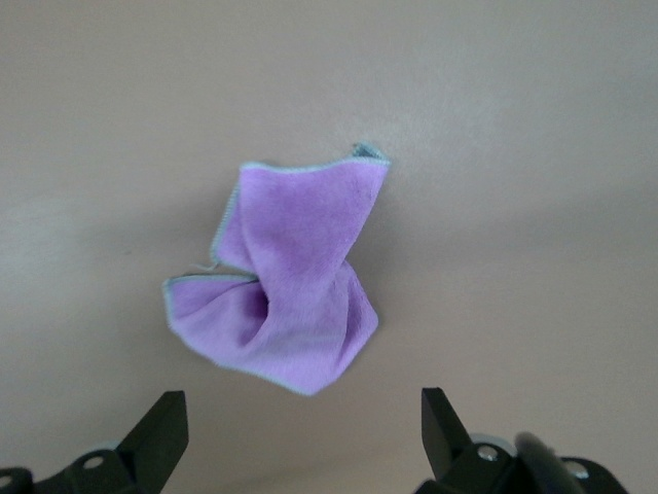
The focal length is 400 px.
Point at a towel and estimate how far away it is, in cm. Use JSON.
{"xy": [289, 321], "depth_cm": 31.5}
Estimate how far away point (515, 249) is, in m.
0.33
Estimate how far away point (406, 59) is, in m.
0.30
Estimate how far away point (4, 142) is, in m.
0.32
